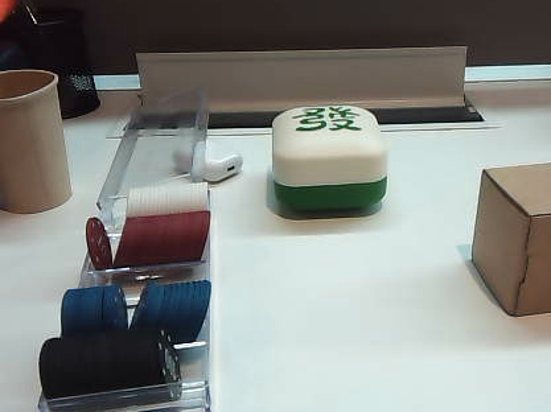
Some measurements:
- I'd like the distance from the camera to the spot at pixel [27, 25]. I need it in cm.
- 63.8 cm or so.
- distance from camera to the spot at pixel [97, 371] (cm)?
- I'd estimate 27.5 cm.
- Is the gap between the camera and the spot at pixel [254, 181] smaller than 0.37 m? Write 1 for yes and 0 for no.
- 0
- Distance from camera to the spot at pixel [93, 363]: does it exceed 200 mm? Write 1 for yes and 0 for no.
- 1
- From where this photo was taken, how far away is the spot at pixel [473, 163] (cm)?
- The depth is 53.0 cm.
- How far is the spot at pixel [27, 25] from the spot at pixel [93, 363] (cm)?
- They're about 46.9 cm apart.
